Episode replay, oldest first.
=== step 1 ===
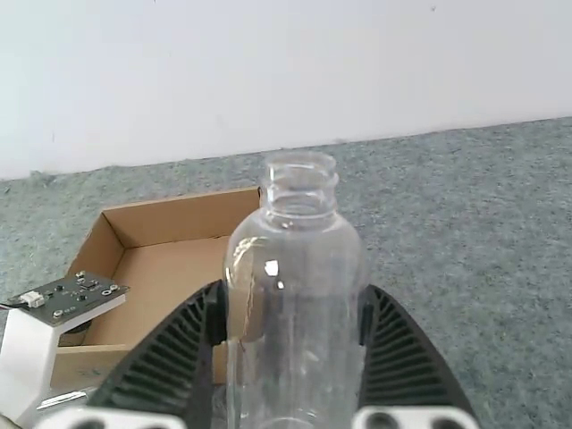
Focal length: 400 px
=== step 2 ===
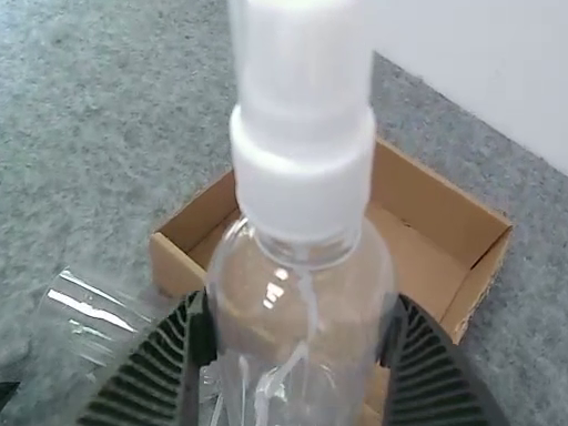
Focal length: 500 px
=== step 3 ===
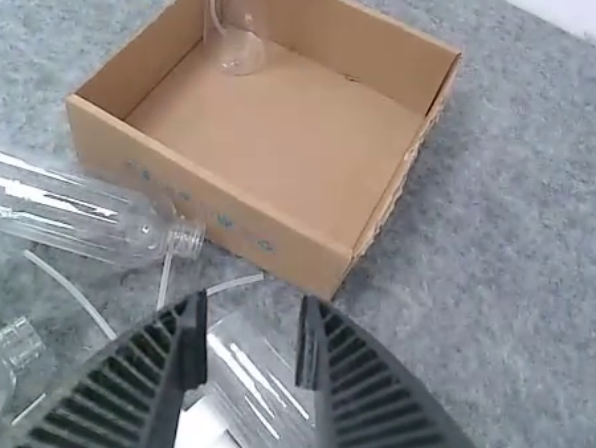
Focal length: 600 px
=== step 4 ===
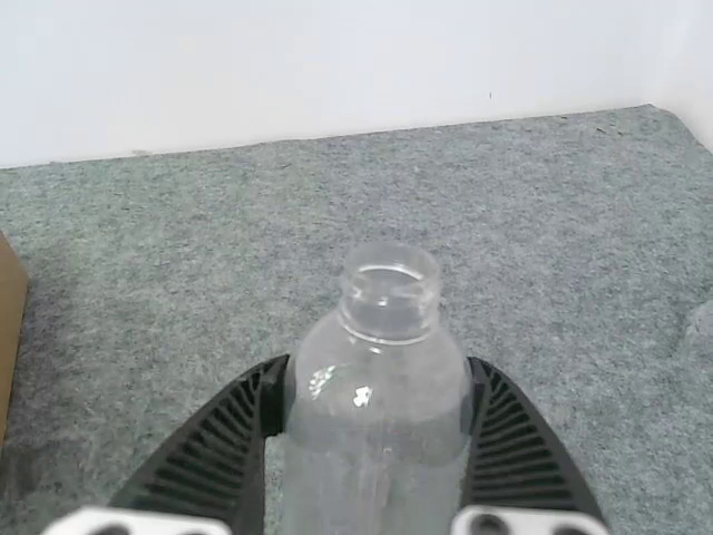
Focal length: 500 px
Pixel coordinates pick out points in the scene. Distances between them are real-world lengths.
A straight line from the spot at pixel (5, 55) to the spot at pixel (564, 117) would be 48 centimeters long.
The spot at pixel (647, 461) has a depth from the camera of 25 centimeters.
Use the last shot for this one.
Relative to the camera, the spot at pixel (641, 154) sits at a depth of 45 centimeters.
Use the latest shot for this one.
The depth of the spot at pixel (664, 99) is 52 centimeters.
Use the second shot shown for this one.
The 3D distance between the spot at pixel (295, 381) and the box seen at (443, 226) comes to 25 centimeters.
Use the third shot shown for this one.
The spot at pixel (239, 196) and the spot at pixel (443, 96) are 15 centimeters apart.
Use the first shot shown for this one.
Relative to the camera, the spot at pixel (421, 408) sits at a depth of 8 centimeters.
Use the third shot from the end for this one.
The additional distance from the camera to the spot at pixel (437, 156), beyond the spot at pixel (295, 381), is 28 centimeters.
